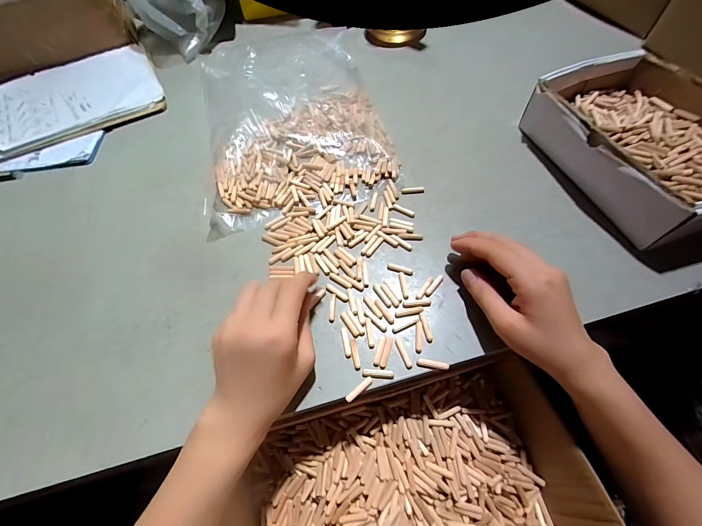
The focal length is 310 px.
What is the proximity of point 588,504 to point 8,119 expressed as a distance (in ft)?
3.139

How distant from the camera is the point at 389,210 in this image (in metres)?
0.399

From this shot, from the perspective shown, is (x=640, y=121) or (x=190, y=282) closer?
(x=190, y=282)

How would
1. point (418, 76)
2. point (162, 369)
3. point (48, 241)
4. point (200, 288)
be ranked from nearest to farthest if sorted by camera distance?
point (162, 369)
point (200, 288)
point (48, 241)
point (418, 76)

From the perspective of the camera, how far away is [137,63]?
608 millimetres

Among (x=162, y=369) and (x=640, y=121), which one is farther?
(x=640, y=121)

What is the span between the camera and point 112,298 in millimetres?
356

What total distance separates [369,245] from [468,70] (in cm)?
42.7

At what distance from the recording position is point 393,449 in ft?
1.108

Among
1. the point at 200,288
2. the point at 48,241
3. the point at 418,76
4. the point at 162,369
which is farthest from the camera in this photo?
the point at 418,76

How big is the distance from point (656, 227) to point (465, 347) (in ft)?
0.827

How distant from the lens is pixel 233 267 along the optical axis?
37.2cm

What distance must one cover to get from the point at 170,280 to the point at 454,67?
0.592 m

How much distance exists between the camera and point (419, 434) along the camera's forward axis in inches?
13.62

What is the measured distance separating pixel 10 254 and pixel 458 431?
1.948 feet

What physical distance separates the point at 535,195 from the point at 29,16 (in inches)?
34.51

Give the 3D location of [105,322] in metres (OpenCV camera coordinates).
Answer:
(-0.271, 0.066, 0.344)

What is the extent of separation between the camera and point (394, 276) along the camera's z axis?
1.150 feet

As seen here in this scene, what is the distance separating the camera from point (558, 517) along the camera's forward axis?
0.332 m

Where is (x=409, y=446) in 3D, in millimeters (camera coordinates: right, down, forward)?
(64, 198, 338)

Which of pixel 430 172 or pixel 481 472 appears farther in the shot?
pixel 430 172

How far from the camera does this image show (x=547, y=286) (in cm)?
26.0

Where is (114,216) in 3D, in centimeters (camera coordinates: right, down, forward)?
(-31.7, -6.2, 41.8)
